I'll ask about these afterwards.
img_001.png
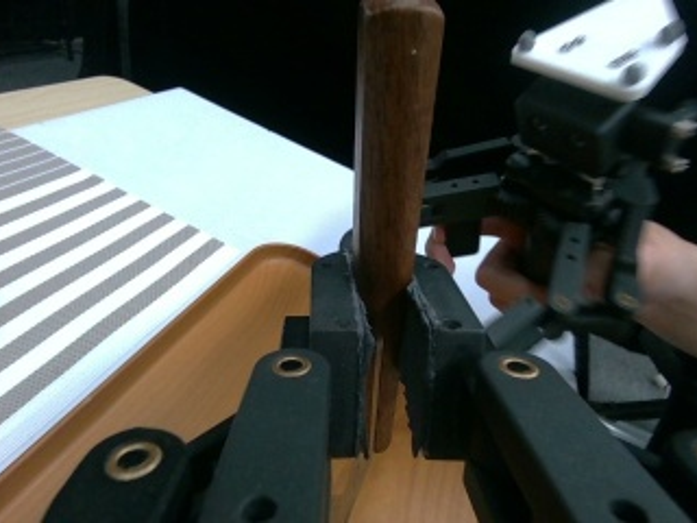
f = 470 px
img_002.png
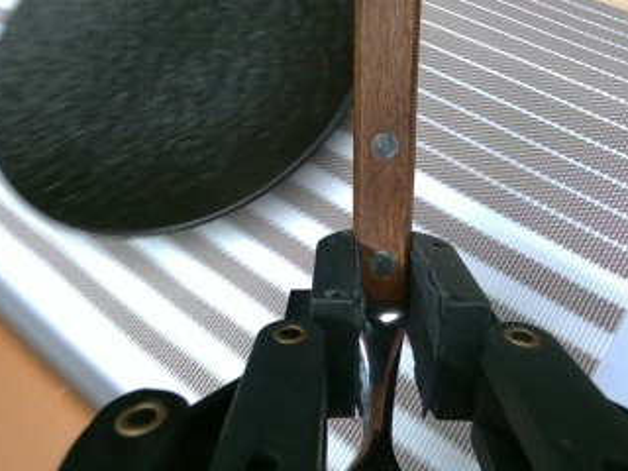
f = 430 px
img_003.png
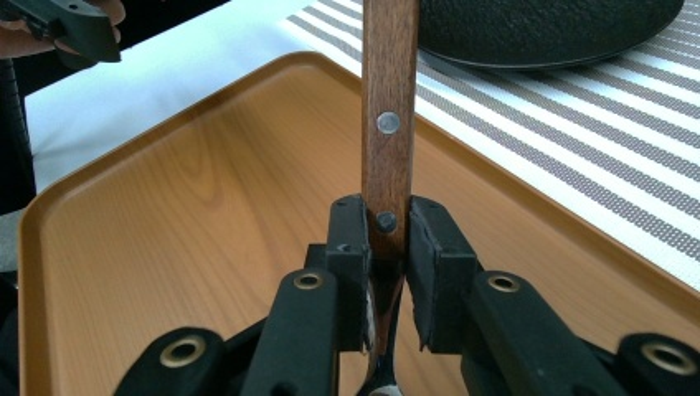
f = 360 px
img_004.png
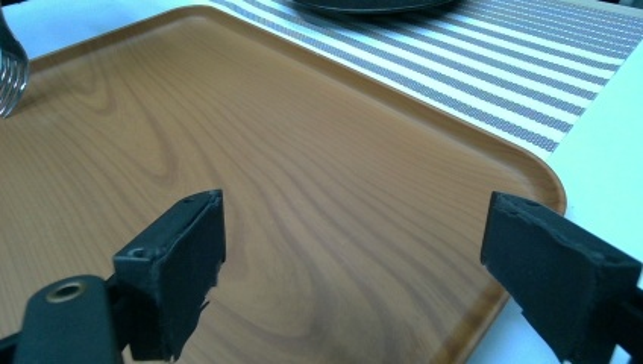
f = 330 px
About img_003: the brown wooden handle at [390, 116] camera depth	8.3 cm
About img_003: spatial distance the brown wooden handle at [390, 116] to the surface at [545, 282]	13.3 cm
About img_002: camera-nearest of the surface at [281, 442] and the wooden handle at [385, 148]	the surface at [281, 442]
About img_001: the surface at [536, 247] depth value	23.1 cm
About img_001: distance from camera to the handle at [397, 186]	8.1 cm
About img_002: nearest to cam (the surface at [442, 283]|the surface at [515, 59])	the surface at [442, 283]
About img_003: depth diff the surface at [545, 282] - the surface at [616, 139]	-4.7 cm
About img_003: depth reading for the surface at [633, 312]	15.4 cm
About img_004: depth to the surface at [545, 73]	24.7 cm
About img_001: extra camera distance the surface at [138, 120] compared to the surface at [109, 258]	16.1 cm
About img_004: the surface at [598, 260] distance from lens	6.2 cm
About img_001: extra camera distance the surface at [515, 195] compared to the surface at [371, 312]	13.5 cm
